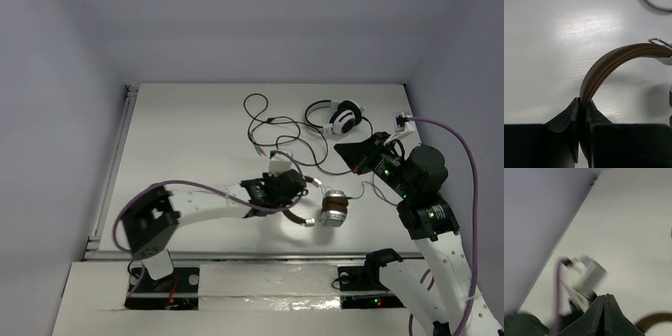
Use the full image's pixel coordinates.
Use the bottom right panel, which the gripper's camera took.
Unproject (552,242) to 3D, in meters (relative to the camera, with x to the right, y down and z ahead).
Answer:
(-0.139, -0.037, 0.956)

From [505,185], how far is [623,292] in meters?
0.550

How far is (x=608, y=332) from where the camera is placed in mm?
82

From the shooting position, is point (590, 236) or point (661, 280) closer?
point (661, 280)

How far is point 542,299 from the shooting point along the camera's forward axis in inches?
30.10

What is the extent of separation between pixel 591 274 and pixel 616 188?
618 millimetres

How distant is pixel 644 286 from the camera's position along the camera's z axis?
1.737 ft

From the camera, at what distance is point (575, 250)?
0.792 metres

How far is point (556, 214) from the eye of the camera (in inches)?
37.42

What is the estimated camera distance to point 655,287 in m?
0.508

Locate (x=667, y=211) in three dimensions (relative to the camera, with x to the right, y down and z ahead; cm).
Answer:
(21.4, -10.7, 60.7)

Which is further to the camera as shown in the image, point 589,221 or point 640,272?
point 589,221

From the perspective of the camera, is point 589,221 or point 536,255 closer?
point 589,221

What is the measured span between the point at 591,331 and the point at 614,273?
53.7cm

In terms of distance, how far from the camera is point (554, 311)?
27.29 inches

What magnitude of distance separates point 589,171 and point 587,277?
83.7 cm

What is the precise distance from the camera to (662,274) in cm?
51.5
